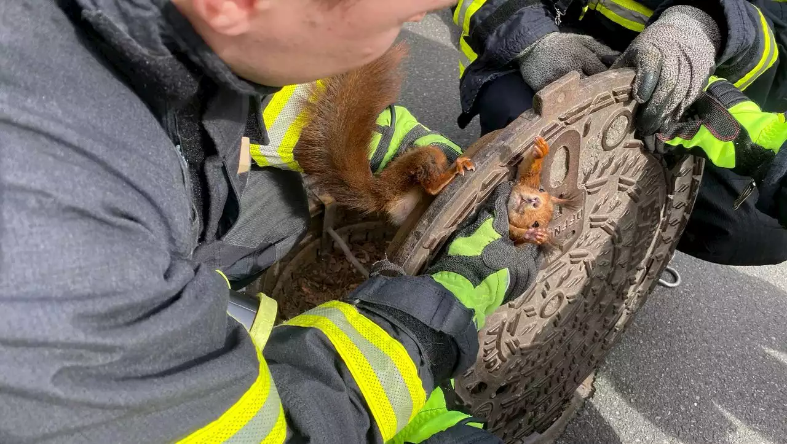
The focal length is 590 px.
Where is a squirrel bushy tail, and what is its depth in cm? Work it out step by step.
Position in the image: (350, 131)
Edge pixels: (333, 196), (396, 45)
Size in pixels = √((396 − 333)² + (196 − 45)²) = 164 px
Physical size ≈ 18.8 cm
Distance = focal length × physical size / size in pixels = 590 × 18.8 / 164 = 67.6 cm
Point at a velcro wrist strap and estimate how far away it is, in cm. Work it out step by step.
Position in the image: (426, 309)
Edge pixels: (369, 279), (478, 342)
Size in pixels = √((478 − 369)² + (342 − 279)²) = 126 px
Physical size ≈ 11.3 cm
Distance = focal length × physical size / size in pixels = 590 × 11.3 / 126 = 52.9 cm
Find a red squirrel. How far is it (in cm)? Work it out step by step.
Position in the image: (412, 168)
Edge pixels: (305, 109), (551, 218)
Size in pixels = √((551 − 305)² + (218 − 109)²) = 269 px
Physical size ≈ 30.9 cm
Distance = focal length × physical size / size in pixels = 590 × 30.9 / 269 = 67.8 cm
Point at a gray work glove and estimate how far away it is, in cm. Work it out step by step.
Position in the image: (486, 260)
Edge pixels: (477, 326), (505, 182)
Size in pixels = √((505 − 477)² + (326 − 182)²) = 147 px
Physical size ≈ 14.7 cm
Distance = focal length × physical size / size in pixels = 590 × 14.7 / 147 = 59.0 cm
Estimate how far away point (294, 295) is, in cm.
92.9
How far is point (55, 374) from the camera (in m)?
0.30
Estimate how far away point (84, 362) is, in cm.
31.1
